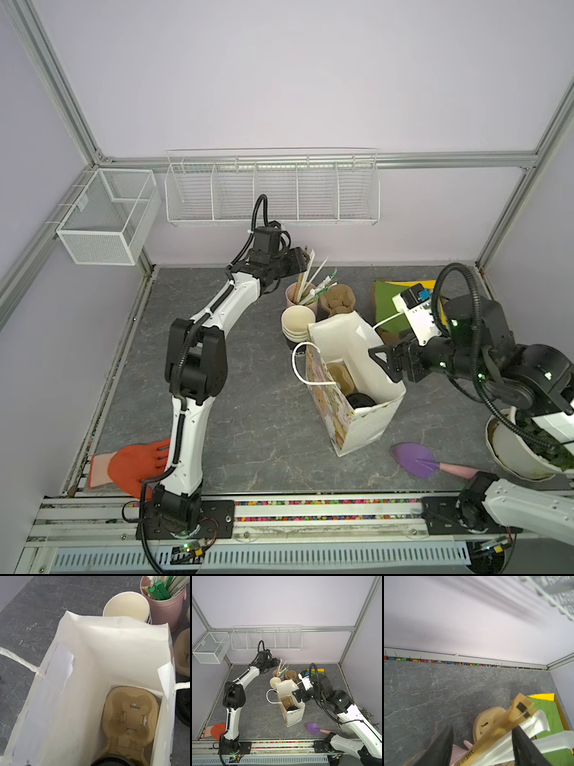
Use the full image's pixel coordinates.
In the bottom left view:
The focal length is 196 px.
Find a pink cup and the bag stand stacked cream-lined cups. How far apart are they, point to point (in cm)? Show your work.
Pink cup: pixel (163, 606), depth ≈ 40.6 cm
Bag stand stacked cream-lined cups: pixel (125, 605), depth ≈ 39.4 cm
Difference in the image plane ≈ 7.9 cm
Depth difference = 40.6 - 39.4 = 1.2 cm
Total distance = sqrt(difference in the image plane^2 + depth difference^2) = sqrt(7.9^2 + 1.2^2) = 8.0 cm
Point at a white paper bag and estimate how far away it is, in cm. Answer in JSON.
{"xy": [106, 643], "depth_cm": 24.8}
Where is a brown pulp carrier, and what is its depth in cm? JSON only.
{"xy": [130, 715], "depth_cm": 41.5}
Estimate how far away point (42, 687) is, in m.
0.199
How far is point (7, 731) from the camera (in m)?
0.475
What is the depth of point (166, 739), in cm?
15.7
